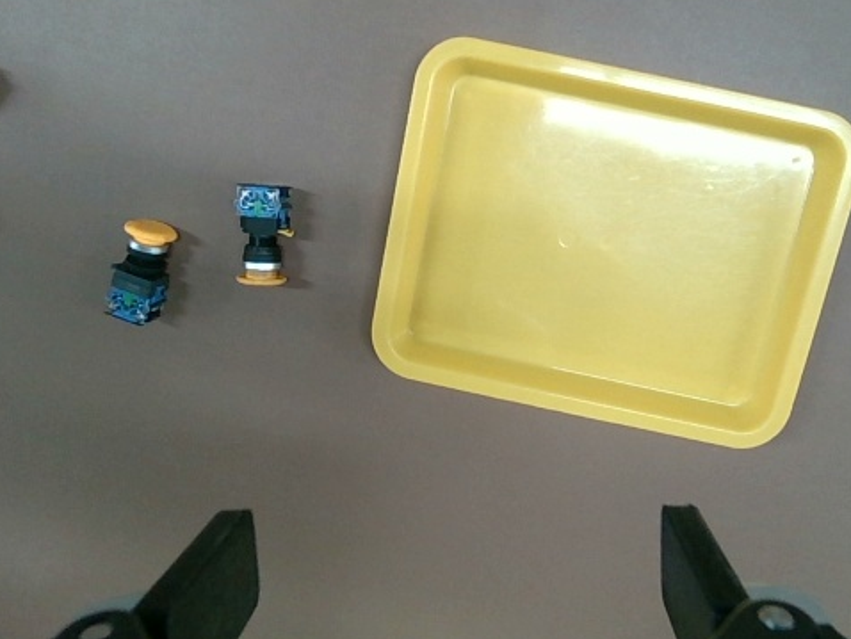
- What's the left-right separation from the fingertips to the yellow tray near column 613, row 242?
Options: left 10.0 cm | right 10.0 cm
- right 10.0 cm
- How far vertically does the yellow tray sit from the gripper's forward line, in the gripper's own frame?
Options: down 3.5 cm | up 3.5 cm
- up 3.5 cm
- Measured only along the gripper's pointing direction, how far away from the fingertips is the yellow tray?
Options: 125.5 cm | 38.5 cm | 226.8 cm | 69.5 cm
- 38.5 cm
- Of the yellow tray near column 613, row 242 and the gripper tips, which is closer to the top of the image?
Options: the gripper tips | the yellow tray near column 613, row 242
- the yellow tray near column 613, row 242
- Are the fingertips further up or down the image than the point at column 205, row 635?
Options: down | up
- up
